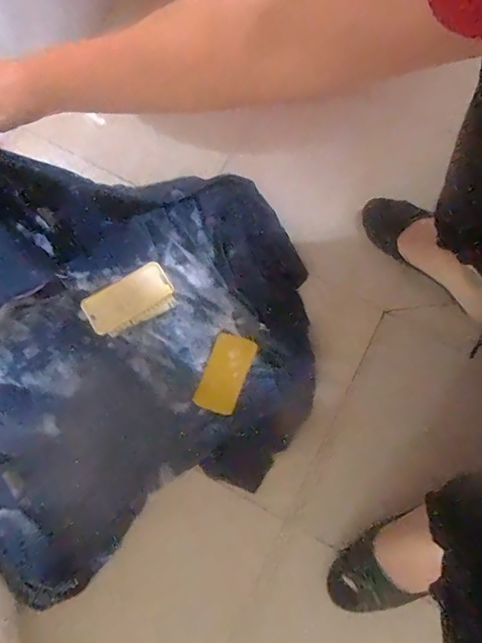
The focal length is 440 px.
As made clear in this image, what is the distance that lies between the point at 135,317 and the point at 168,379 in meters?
0.089

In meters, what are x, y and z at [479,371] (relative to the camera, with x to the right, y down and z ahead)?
(0.293, 0.062, 0.536)

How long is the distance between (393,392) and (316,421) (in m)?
0.104

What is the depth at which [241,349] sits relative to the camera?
1.798 ft

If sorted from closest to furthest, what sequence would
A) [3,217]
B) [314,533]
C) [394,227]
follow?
1. [3,217]
2. [314,533]
3. [394,227]

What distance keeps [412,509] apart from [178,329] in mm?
353

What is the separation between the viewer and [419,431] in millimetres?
527

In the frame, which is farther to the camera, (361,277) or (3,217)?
(361,277)

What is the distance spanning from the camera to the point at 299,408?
54.6 cm

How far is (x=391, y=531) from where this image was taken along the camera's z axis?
0.497m

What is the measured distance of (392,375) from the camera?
554 millimetres

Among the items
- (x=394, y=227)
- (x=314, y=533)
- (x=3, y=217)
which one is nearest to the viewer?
(x=3, y=217)

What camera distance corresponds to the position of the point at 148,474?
0.524m

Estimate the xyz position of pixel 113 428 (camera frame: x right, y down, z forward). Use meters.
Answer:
(-0.157, 0.132, 0.536)

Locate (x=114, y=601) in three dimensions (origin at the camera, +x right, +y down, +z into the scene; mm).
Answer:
(-155, 345, 537)

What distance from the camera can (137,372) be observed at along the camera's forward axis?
0.555 metres

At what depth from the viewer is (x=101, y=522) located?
1.652 feet

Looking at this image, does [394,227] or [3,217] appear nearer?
[3,217]

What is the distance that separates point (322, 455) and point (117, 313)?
0.997ft

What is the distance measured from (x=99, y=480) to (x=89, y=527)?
51 millimetres

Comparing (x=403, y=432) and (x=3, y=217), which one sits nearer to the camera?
(x=3, y=217)

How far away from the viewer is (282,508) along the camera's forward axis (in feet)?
1.717

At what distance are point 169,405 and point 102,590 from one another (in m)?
0.244
